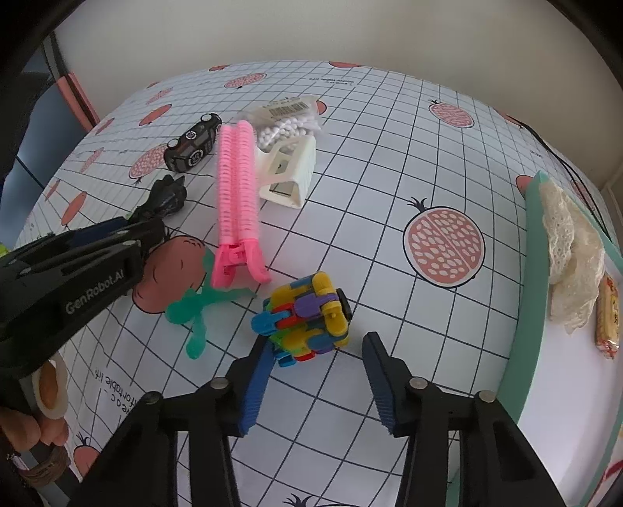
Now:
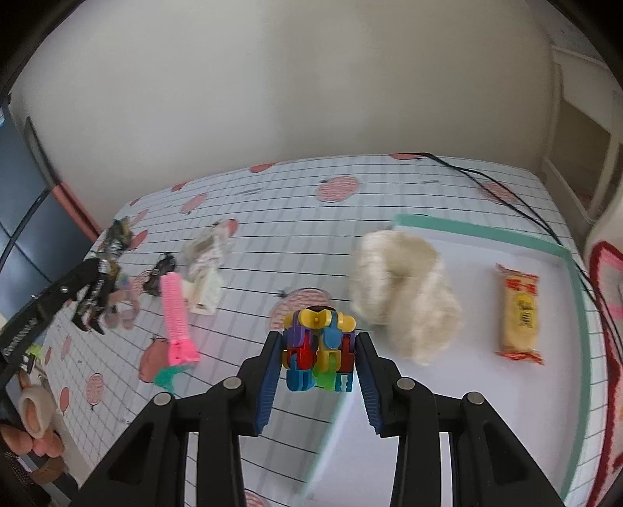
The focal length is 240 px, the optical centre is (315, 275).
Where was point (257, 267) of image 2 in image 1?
[372, 160]
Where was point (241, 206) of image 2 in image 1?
[326, 91]
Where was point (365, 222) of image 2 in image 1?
[493, 162]
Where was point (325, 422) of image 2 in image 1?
hidden
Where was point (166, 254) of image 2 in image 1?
[211, 117]
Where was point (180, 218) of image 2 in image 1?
[223, 92]
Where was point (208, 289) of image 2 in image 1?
[306, 164]
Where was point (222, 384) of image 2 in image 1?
on the gripper
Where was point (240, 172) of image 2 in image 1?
[315, 62]
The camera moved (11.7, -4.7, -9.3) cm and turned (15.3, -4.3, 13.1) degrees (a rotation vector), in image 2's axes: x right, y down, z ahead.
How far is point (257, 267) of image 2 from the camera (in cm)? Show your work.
Match in image 1: (372, 160)
Lens distortion: too large to triangulate
Estimated depth ~ 29.4 cm
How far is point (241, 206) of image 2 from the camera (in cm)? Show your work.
Match in image 1: (326, 91)
Lens distortion: too large to triangulate
Estimated depth ~ 39.4 cm
